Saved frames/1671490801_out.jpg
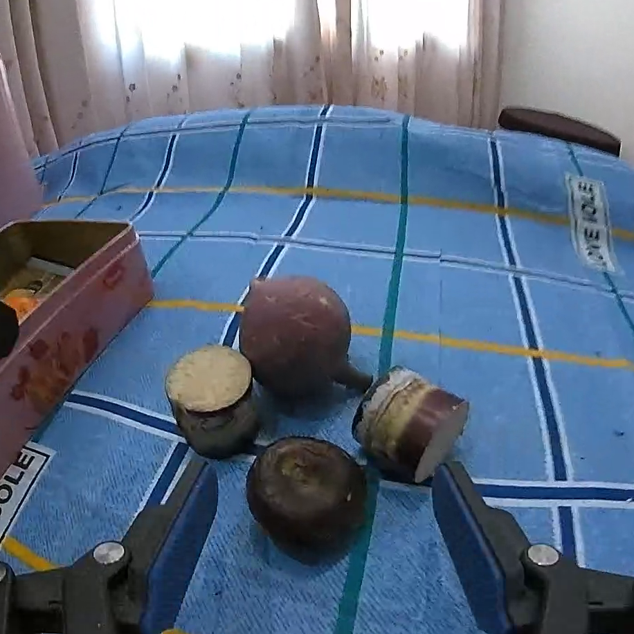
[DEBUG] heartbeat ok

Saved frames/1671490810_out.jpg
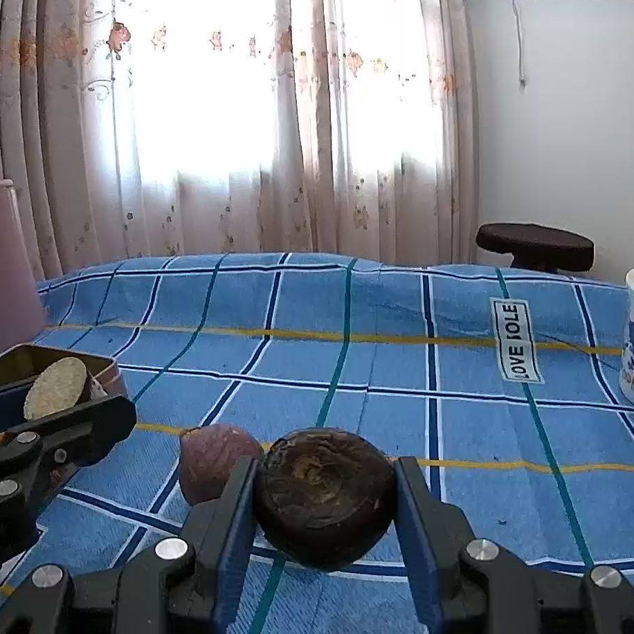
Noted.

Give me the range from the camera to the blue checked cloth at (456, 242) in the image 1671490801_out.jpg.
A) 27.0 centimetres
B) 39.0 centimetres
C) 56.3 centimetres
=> A
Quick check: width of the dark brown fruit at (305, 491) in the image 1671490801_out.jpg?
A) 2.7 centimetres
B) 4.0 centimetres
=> B
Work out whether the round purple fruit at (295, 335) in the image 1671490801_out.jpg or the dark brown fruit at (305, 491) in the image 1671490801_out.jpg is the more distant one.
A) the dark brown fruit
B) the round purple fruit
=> B
